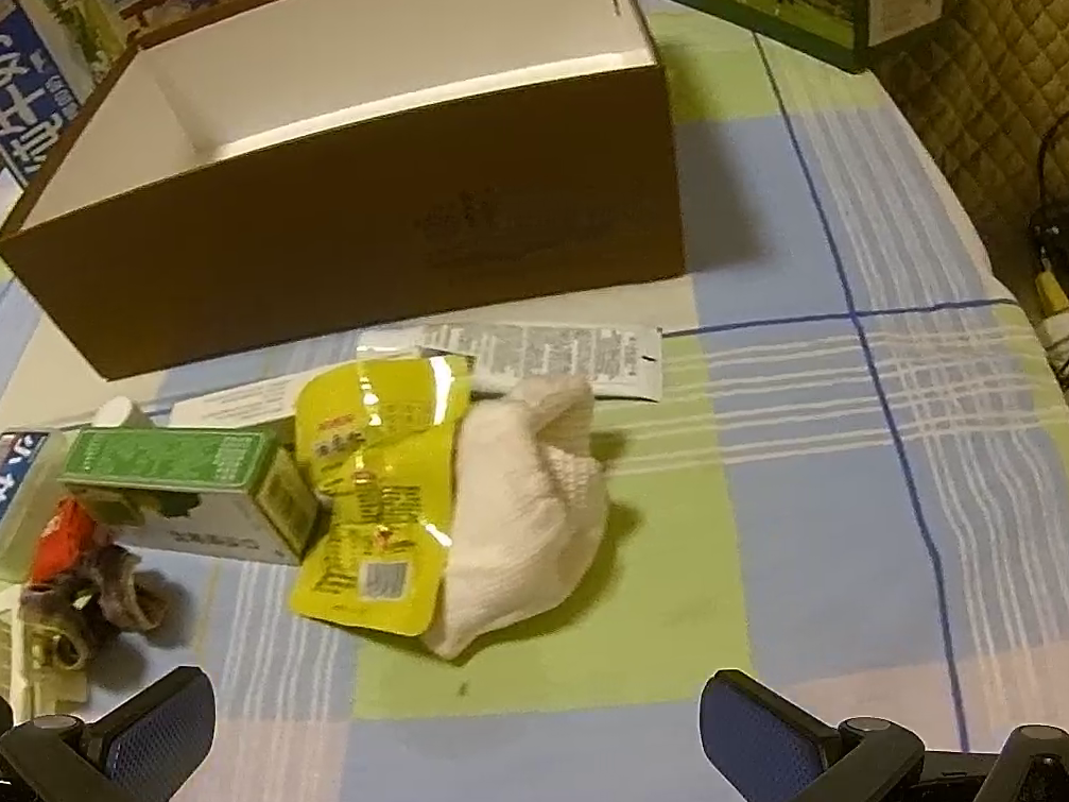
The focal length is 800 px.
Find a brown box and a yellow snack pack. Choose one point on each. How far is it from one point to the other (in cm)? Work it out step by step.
Brown box: pixel (432, 129), depth: about 30.5 cm
Yellow snack pack: pixel (373, 426), depth: about 31.2 cm
Difference in the image plane: about 12.6 cm
Depth difference = 31.2 - 30.5 = 0.7 cm
Straight-line distance = sqrt(difference in the image plane^2 + depth difference^2) = sqrt(12.6^2 + 0.7^2) = 12.6 cm
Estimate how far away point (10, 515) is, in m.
0.373
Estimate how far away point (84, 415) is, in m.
0.442
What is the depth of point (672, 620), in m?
0.282
